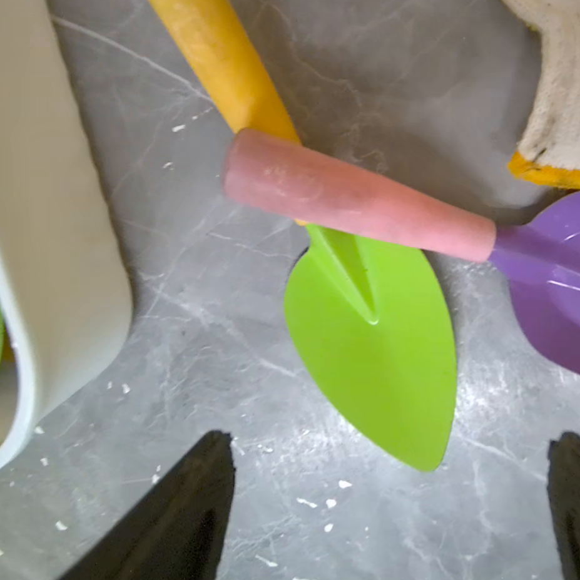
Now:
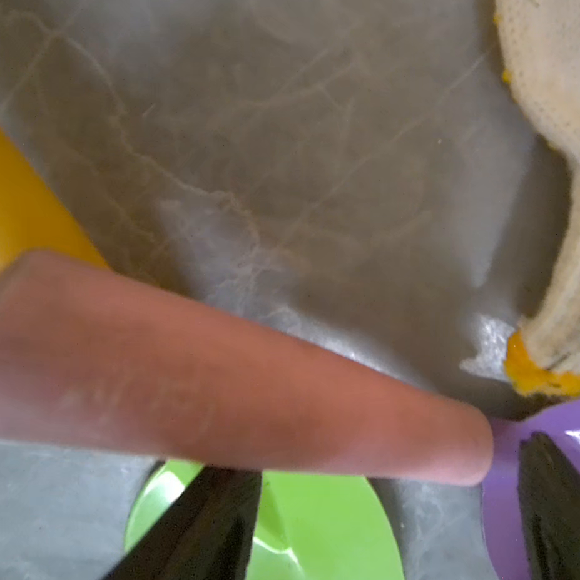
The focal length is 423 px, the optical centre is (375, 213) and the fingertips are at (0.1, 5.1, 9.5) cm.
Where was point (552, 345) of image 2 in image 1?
[533, 144]
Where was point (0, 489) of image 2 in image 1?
[220, 268]
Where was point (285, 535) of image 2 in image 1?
[376, 307]
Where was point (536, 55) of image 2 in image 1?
out of view
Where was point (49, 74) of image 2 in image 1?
[262, 23]
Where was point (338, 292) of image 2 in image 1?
[407, 138]
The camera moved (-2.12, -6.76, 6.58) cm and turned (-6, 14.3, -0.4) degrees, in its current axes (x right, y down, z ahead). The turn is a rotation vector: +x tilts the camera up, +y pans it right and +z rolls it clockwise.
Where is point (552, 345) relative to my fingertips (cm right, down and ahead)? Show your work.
In image 1: (533, 144)
Lens distortion: small
Without the rotation = (533, 144) rotated by (6, -14.3, 0.4) degrees = (423, 104)
Disparity in y = 104 - 345 = -241 px
Pixels from centre = 104 - 213 = -109 px
Depth = (focal length × move down - pixels from centre × move ahead) / disparity = (423 × (-6.76) - (-109) × 6.58) / (-241) = (-2859.48 - (-717.22)) / (-241) = -2142.26 / (-241) = 8.9 cm
Right of the camera ≈ 3.7 cm
Down from the camera ≈ 2.6 cm
Offset = (right, down, depth) - fingertips = (3.7, 2.6, 8.9) - (0.1, 5.1, 9.5) = (3.6, -2.5, -0.6) cm
Between the fingers? no
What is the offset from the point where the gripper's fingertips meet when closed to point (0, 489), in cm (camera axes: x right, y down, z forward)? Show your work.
In image 1: (220, 268)
Lens distortion: small
Without the rotation = (220, 268) rotated by (6, -14.3, 0.4) degrees = (87, 226)
Disparity in y = 226 - 489 = -263 px
Pixels from centre = 226 - 213 = 13 px
Depth = (focal length × move down - pixels from centre × move ahead) / disparity = (423 × (-6.76) - 13 × 6.58) / (-263) = (-2859.48 - 85.54) / (-263) = -2945.02 / (-263) = 11.2 cm
Right of the camera ≈ -10.0 cm
Down from the camera ≈ 6.8 cm
Offset = (right, down, depth) - fingertips = (-10.0, 6.8, 11.2) - (0.1, 5.1, 9.5) = (-10.1, 1.7, 1.7) cm
Between the fingers? no
